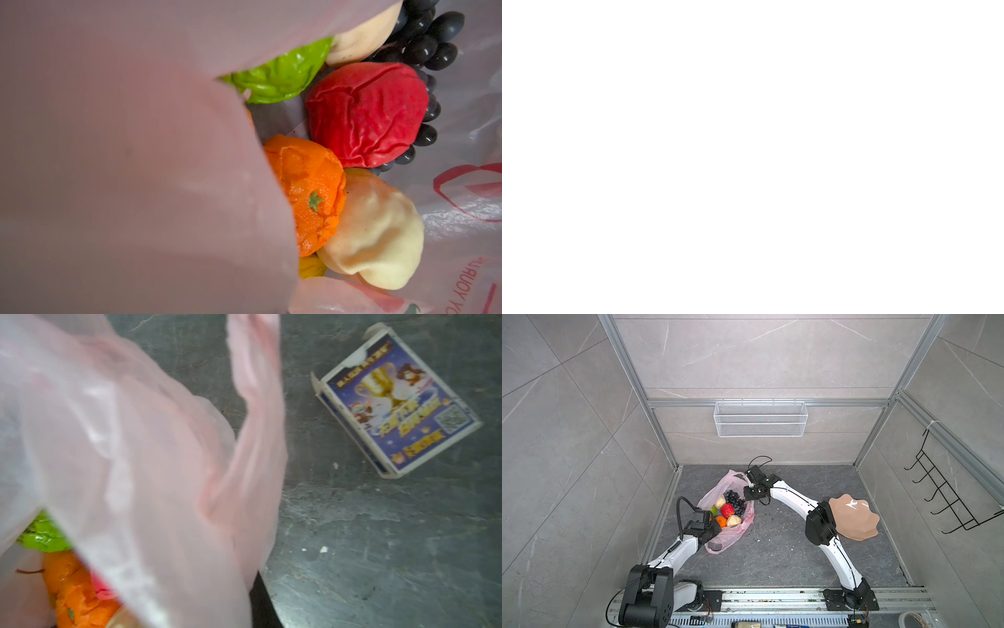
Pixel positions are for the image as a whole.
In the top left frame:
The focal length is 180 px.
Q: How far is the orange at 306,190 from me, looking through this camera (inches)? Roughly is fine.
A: 4 in
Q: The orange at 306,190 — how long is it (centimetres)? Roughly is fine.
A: 6 cm
